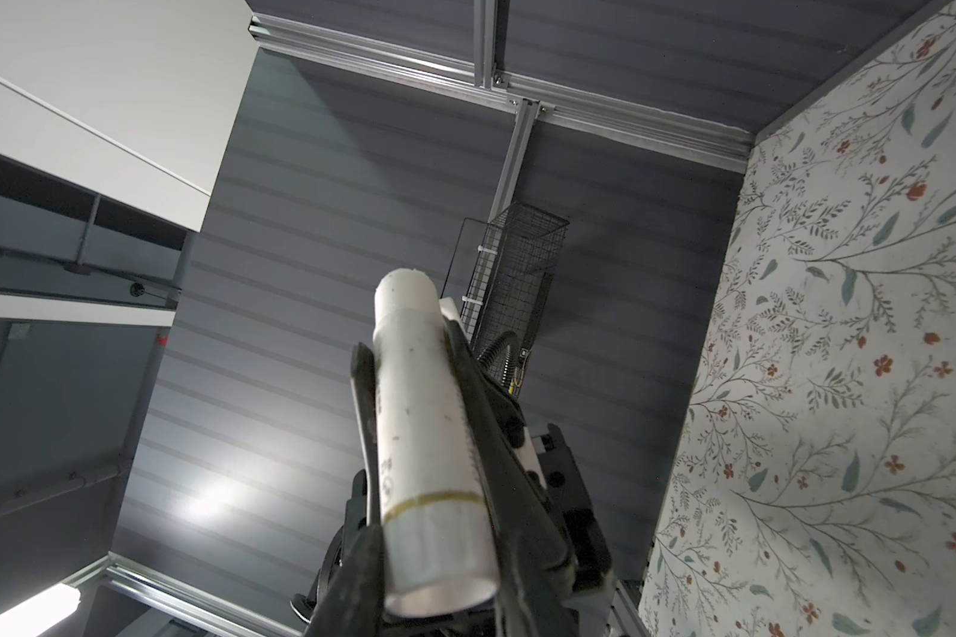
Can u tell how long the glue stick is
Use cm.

~8.9 centimeters

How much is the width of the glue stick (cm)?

~2.4 centimeters

